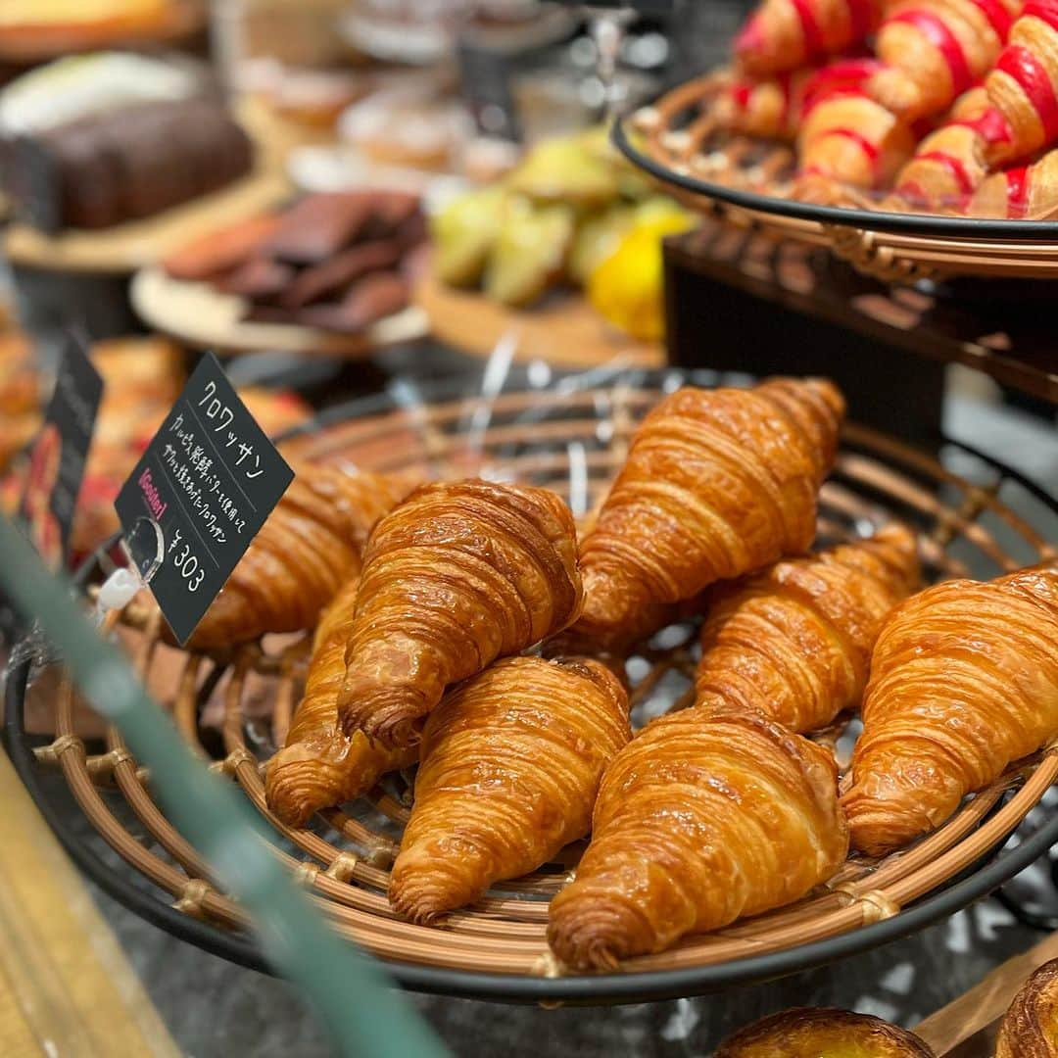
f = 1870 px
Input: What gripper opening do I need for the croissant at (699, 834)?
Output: It measures about 8.0 cm.
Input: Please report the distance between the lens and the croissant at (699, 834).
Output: It's roughly 70.1 cm from the lens.
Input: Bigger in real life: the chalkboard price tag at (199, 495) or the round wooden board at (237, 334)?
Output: The round wooden board, at its longest.
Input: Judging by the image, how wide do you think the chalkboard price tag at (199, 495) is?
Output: 6.3 cm or so.
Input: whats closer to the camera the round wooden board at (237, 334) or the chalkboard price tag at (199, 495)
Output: Going with the chalkboard price tag.
